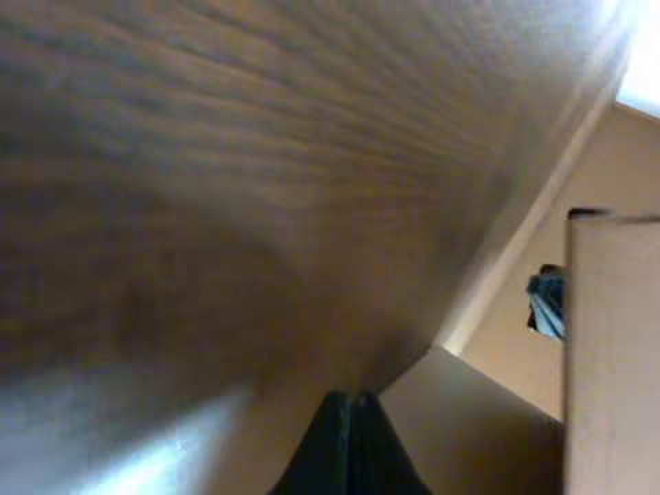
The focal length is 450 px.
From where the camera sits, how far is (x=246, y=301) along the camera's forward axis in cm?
8.3

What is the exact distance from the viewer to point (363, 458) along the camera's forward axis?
0.212ft

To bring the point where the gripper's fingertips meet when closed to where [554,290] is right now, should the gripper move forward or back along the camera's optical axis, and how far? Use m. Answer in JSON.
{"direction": "forward", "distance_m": 0.271}

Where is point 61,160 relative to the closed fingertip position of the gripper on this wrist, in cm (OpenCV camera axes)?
(-2.7, -4.1, -5.5)

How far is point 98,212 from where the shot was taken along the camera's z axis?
0.149 ft

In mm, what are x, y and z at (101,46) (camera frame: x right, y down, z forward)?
(-19, -16, 37)

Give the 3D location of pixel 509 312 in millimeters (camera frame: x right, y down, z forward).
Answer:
(381, 139, 925)

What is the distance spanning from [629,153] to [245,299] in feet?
3.154

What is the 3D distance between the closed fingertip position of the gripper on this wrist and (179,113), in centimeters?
7.0

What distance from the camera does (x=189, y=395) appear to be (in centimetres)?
8.1

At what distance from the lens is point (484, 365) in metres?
0.947

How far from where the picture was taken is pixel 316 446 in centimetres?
6.7

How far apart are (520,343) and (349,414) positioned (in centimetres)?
94.0

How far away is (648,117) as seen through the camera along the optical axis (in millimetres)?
805

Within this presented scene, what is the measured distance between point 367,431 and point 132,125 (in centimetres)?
5.6

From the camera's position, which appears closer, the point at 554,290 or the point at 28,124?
the point at 28,124

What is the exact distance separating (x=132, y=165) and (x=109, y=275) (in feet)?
0.043

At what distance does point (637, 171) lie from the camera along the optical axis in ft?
2.659

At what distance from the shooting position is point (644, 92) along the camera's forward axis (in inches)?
24.95

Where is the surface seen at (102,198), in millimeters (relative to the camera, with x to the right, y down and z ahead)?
(-22, -5, 45)

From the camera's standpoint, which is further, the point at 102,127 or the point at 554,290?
the point at 554,290
